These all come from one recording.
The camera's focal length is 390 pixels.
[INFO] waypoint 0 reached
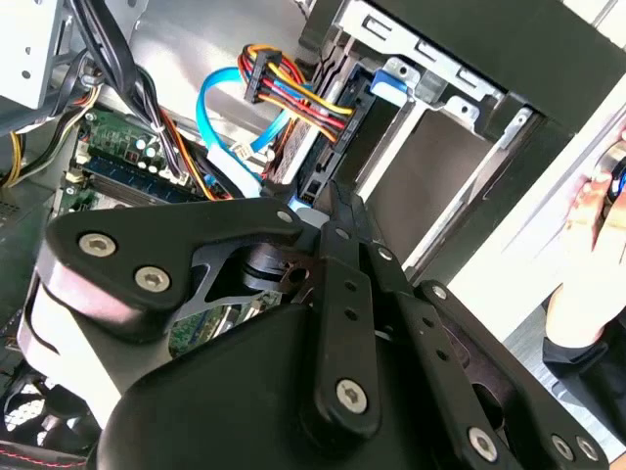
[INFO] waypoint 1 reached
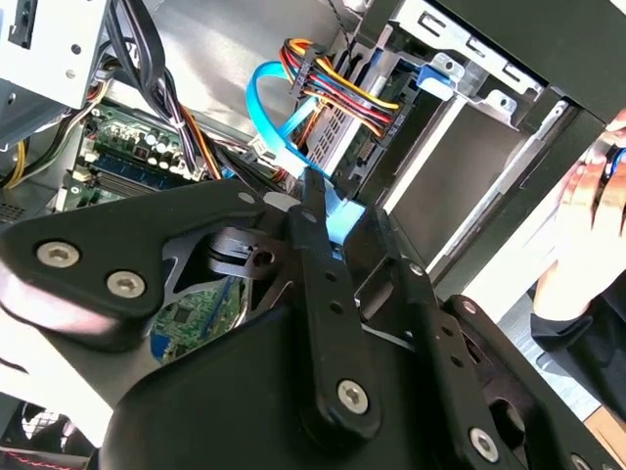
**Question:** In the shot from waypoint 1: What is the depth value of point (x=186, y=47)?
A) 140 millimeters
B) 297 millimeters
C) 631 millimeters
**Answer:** B)

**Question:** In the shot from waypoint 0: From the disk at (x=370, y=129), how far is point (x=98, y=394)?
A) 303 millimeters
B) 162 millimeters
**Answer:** B)

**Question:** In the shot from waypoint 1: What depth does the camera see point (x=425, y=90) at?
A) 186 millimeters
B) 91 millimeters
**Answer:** A)

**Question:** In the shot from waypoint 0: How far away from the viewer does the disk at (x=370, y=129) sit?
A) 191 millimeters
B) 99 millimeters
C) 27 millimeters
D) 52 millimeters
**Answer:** A)

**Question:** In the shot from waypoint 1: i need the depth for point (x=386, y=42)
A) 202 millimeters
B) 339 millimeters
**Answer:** A)

